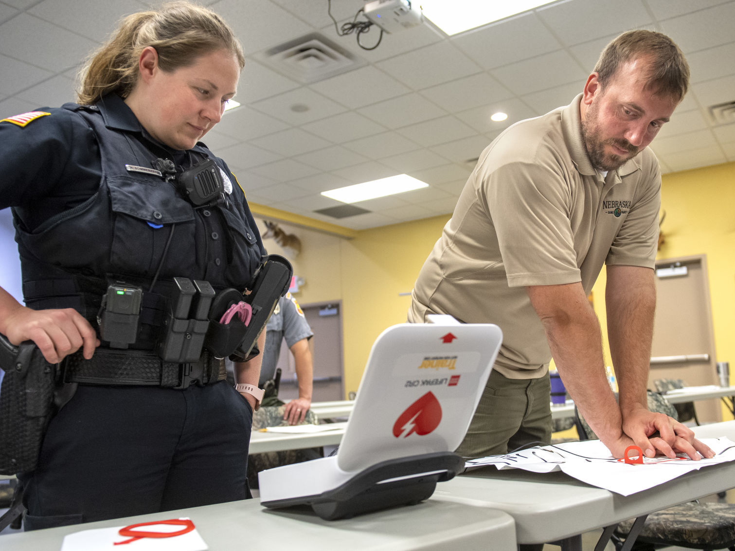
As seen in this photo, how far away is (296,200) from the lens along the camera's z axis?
7.66m

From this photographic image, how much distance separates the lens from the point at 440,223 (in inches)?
339

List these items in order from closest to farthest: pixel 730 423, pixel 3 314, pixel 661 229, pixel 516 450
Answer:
pixel 3 314 → pixel 516 450 → pixel 730 423 → pixel 661 229

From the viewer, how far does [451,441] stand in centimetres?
72

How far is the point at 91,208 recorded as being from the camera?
921 mm

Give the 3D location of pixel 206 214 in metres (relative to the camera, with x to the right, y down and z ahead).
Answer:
(-0.27, -0.10, 1.05)

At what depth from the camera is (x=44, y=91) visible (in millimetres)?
4672

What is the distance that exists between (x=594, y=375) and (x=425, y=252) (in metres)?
7.75

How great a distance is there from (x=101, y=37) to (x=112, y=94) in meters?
3.43

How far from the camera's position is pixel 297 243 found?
32.1ft

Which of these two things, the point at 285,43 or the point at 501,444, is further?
the point at 285,43

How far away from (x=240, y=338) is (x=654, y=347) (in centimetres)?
707

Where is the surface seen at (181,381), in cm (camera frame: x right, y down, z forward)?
(-27, 16, 93)

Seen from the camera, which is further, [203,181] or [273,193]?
[273,193]

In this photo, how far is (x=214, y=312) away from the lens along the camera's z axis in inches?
38.7

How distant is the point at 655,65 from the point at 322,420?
132 inches

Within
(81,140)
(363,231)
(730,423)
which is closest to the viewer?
(81,140)

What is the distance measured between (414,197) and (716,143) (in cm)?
328

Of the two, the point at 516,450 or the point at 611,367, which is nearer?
the point at 516,450

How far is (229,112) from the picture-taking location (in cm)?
510

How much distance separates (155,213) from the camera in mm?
969

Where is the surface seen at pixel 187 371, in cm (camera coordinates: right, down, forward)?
(-27, 14, 94)

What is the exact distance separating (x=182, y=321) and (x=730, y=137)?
651 cm
